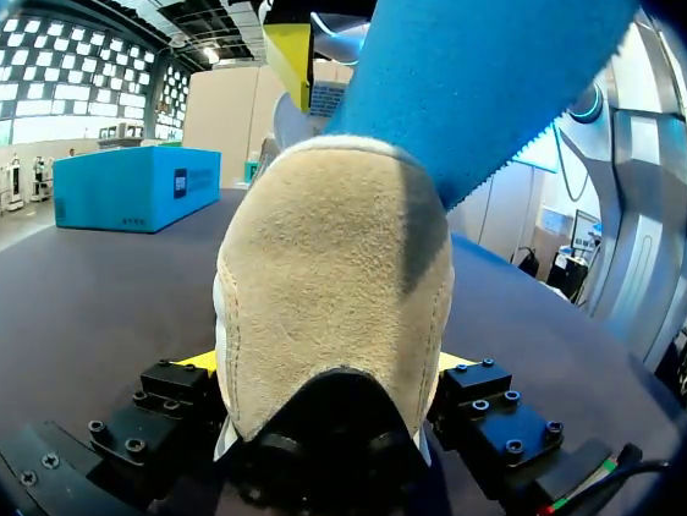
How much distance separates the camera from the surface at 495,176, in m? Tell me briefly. The distance between the lens and the surface at 495,176 is 2.14 m.
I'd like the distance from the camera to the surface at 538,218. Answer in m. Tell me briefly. Along the camera's viewing axis, the surface at 538,218 is 2.38 m out.
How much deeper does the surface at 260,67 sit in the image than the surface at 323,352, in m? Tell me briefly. The range offset of the surface at 260,67 beyond the surface at 323,352 is 1.88 m.
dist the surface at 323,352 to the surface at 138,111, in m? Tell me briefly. The surface at 323,352 and the surface at 138,111 are 6.54 m apart.
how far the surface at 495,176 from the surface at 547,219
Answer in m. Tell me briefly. The distance separating the surface at 495,176 and the surface at 547,219 is roughly 0.94 m.
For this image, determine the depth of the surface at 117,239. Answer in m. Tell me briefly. The surface at 117,239 has a depth from the camera of 0.28 m.
